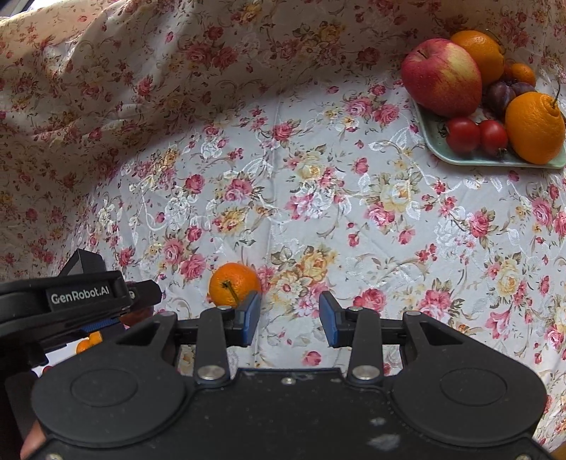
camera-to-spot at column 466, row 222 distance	19 cm.
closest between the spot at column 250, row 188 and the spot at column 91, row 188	The spot at column 250, row 188.
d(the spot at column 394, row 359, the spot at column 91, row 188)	46 cm.
